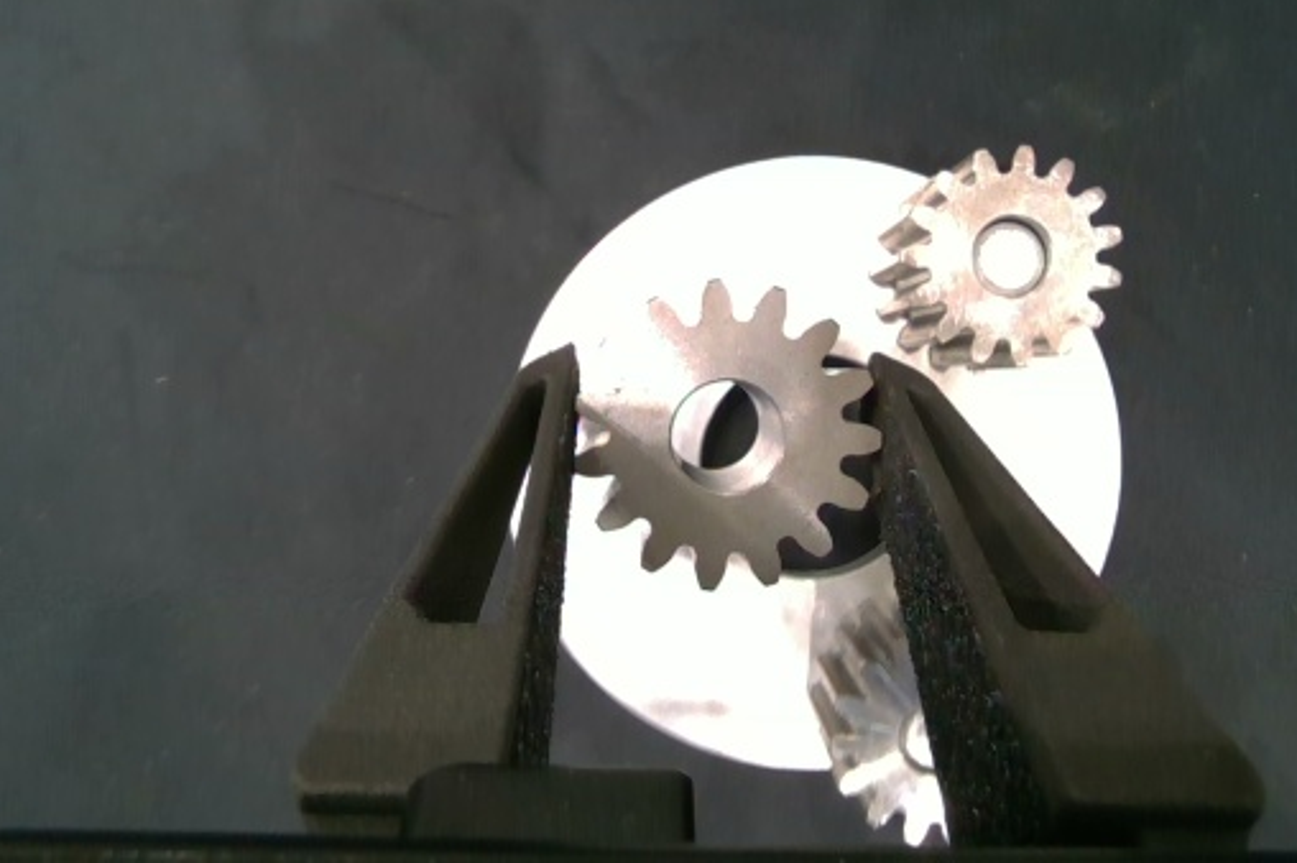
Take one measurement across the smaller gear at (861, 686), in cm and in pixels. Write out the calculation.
Actual span ≈ 3.9 cm
Edge pixels: (845, 616), (892, 814)
Span in the image = √((892 − 845)² + (814 − 616)²) = 204 px
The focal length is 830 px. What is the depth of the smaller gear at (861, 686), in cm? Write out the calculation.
Distance = focal length × actual span ÷ span in the image = 830 × 3.9 ÷ 204 = 15.9 cm
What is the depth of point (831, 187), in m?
0.183
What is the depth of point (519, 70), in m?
0.191
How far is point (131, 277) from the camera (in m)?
0.193
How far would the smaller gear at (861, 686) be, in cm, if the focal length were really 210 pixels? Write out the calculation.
Distance = focal length × actual span ÷ span in the image = 210 × 3.9 ÷ 204 = 4.0 cm
